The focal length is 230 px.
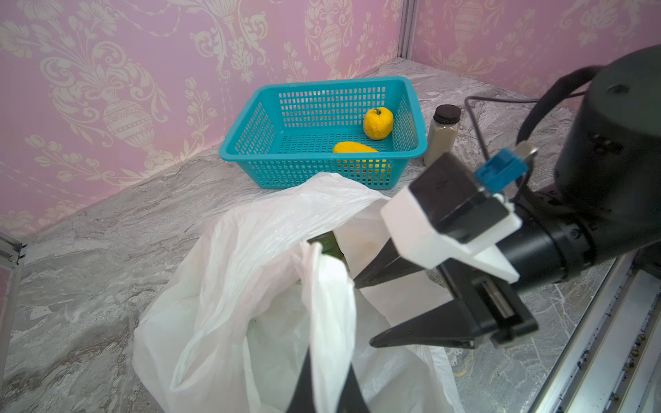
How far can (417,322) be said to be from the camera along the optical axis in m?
0.162

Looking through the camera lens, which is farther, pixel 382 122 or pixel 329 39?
pixel 329 39

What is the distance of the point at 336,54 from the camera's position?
72.3cm

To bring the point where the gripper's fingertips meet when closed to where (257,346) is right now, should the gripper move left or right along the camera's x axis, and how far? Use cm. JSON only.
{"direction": "left", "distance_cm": 9.2}

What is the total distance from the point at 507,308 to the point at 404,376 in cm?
18.4

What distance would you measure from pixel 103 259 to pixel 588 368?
71.8 cm

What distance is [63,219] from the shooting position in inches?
20.32

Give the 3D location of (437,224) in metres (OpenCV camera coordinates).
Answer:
(0.047, 0.009, 0.100)

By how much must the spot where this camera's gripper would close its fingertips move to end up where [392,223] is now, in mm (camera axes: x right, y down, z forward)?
(34, -41, 24)

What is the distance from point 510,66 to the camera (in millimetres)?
657

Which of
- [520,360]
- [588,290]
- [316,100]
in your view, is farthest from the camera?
[316,100]

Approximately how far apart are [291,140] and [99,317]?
46.4cm

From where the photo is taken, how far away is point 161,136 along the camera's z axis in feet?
1.822

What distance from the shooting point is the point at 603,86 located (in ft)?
0.360

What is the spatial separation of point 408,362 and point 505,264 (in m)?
0.191

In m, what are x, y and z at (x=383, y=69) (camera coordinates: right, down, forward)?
(0.191, -0.428, 0.800)

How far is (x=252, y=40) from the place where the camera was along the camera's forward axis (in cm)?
56.5

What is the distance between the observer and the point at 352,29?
710mm

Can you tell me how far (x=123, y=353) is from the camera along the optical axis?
316mm

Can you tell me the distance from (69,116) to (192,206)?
10.76 inches

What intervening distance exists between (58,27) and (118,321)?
1.511 feet

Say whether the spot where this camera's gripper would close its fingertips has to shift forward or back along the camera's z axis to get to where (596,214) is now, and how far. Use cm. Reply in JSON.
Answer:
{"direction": "forward", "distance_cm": 4.1}

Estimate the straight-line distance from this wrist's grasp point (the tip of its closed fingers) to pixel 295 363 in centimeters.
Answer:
23.8

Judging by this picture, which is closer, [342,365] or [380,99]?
[342,365]

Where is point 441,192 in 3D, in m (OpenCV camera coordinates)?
(0.051, -0.004, 0.104)

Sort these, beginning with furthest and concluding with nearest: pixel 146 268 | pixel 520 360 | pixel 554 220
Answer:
pixel 146 268
pixel 520 360
pixel 554 220

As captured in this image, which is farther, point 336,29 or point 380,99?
point 336,29
